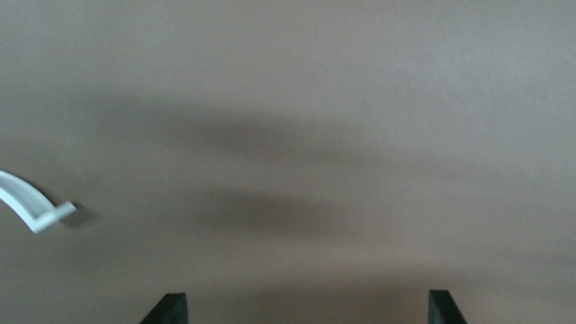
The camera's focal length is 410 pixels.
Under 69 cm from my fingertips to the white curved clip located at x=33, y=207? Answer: yep
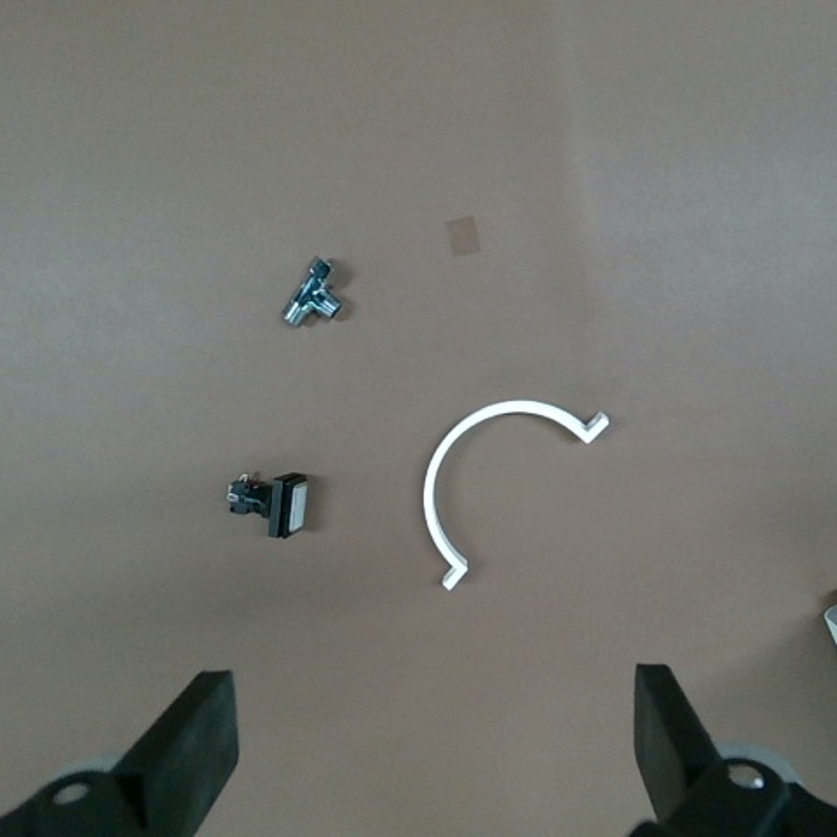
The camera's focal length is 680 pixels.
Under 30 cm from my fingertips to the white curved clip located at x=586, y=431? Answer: nope
